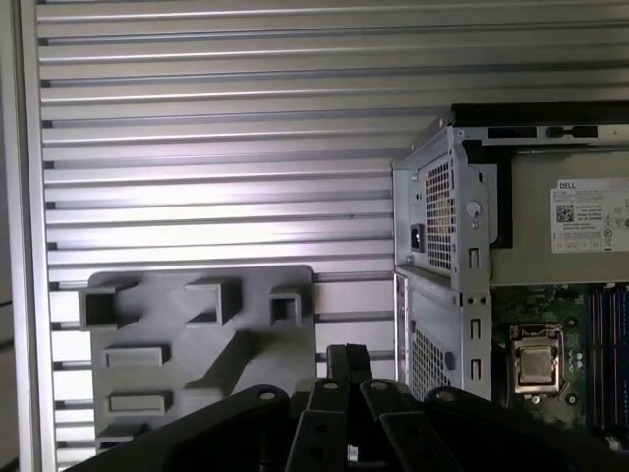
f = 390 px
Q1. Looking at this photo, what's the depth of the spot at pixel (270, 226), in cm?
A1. 37.8 centimeters

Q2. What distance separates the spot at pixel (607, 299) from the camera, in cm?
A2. 36.1 centimeters

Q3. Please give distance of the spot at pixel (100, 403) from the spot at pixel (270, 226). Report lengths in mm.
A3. 239 millimeters

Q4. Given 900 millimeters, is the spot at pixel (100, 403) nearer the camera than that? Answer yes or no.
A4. yes

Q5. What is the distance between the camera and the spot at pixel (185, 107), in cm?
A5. 37.5 centimeters

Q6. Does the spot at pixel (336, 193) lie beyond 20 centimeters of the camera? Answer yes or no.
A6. yes

